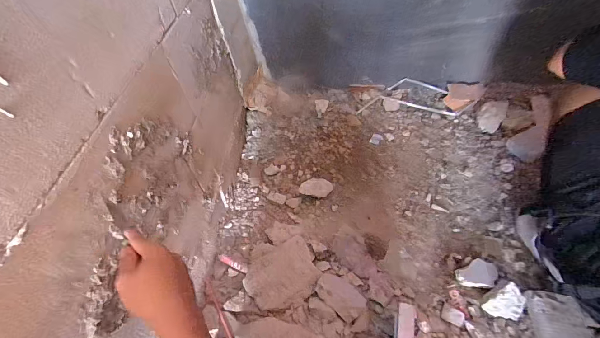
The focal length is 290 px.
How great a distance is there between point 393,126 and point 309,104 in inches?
14.39

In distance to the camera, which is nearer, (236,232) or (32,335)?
(32,335)

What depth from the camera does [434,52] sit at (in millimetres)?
1151

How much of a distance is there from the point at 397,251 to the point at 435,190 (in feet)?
0.934

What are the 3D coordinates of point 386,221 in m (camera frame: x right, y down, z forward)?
(0.277, 0.168, 0.927)

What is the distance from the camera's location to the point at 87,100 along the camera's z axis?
416 mm

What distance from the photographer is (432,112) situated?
4.035ft

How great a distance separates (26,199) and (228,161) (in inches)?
25.66

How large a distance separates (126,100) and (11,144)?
7.79 inches

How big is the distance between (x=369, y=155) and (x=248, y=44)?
0.620 m

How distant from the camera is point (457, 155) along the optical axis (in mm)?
1073

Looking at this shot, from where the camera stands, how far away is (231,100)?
0.976 metres

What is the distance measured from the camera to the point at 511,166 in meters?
1.003

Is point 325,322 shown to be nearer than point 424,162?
Yes

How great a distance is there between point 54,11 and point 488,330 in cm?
99.7

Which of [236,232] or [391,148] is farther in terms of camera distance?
[391,148]

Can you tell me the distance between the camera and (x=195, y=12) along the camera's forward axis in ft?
2.503

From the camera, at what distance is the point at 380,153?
1.122 m

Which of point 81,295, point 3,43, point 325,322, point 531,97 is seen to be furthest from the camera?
point 531,97

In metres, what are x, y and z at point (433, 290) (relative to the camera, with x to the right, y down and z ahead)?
(0.351, 0.318, 0.762)

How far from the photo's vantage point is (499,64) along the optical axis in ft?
3.685

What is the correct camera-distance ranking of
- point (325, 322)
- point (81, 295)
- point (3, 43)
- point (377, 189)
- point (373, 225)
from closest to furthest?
point (3, 43) < point (81, 295) < point (325, 322) < point (373, 225) < point (377, 189)

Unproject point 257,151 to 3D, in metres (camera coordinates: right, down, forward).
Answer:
(-0.168, -0.069, 1.155)
